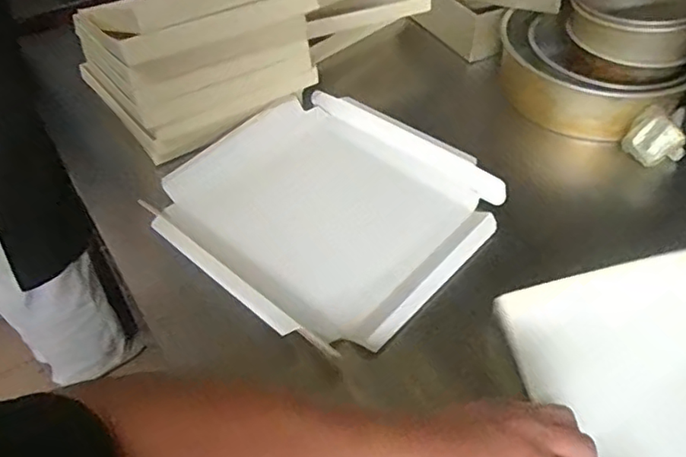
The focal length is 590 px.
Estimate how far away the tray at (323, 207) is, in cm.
68.1
